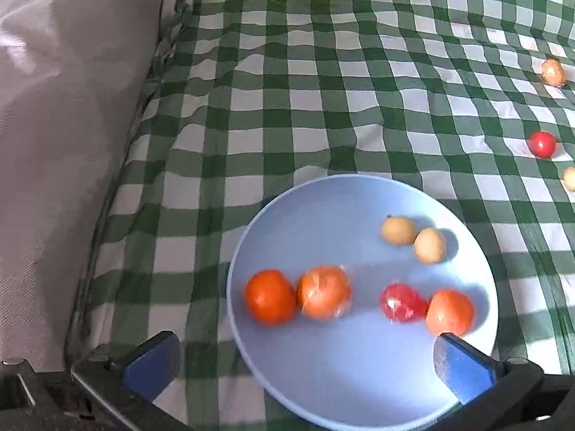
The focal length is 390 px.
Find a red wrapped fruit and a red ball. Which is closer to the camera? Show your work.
Red wrapped fruit: pixel (403, 303), depth ≈ 25.8 cm
Red ball: pixel (542, 144), depth ≈ 36.9 cm
Depths: 25.8 < 36.9
Answer: red wrapped fruit
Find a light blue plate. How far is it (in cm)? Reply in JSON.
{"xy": [346, 379], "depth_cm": 24.9}
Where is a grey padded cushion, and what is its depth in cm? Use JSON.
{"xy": [34, 102], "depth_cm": 19.3}
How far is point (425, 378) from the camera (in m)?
0.252
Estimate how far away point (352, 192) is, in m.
0.310
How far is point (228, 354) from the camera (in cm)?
25.0
